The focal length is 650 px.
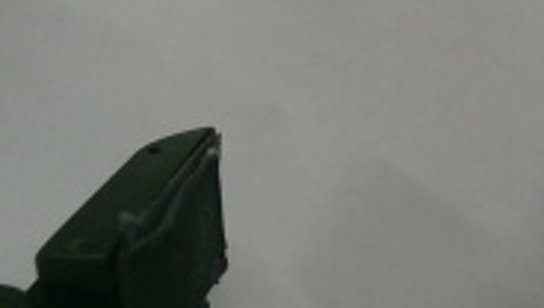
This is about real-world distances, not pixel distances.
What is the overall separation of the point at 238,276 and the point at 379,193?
0.03m

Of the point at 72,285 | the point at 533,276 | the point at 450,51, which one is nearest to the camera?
the point at 72,285

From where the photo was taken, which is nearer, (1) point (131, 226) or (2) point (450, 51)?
(1) point (131, 226)

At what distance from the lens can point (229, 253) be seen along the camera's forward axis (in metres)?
0.13

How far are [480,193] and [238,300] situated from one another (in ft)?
0.17

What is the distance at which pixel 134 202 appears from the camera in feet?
0.25

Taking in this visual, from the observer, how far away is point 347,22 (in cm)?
14.5

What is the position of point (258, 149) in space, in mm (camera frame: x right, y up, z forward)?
(-2, 1, 137)

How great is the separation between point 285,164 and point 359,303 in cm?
3.3

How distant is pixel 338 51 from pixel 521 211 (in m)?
0.05

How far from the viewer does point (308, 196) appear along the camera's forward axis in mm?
130

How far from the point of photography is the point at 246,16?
6.00 inches

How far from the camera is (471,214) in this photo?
0.12 meters

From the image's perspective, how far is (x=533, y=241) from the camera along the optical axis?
115 millimetres

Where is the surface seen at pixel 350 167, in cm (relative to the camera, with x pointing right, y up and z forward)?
(1.6, -0.3, 13.0)

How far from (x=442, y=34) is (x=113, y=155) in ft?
0.25

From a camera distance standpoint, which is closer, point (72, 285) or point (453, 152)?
point (72, 285)

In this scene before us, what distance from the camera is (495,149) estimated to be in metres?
0.12

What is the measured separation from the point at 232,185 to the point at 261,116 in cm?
1.6

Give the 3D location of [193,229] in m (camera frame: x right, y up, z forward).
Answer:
(-0.010, -0.010, 0.087)

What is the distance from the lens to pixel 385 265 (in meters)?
0.12

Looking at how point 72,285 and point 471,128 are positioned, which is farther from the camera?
point 471,128

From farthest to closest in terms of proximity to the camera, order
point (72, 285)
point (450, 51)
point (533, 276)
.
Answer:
1. point (450, 51)
2. point (533, 276)
3. point (72, 285)
